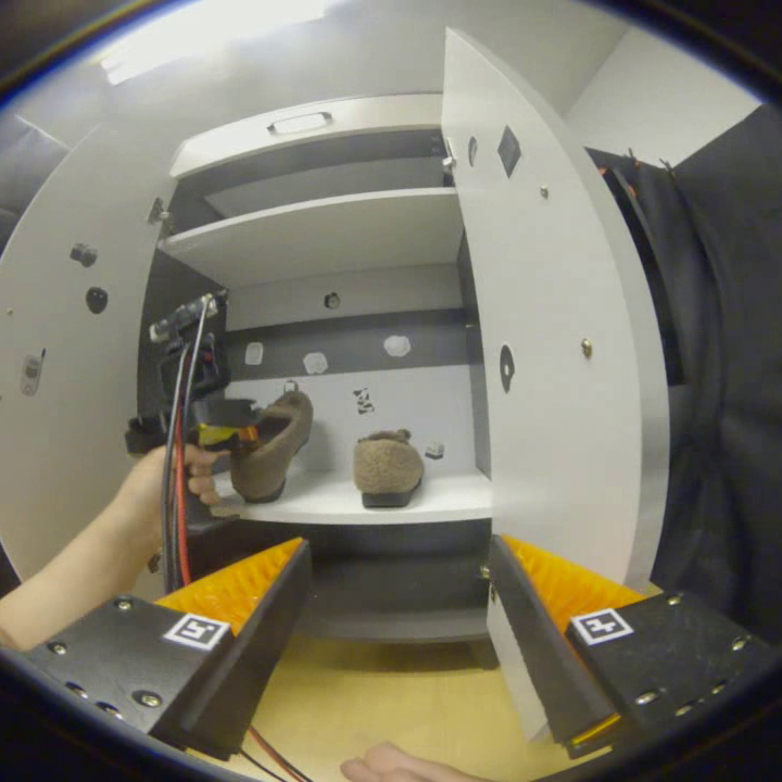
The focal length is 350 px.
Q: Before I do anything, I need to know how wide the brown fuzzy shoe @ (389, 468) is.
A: ~0.082 meters
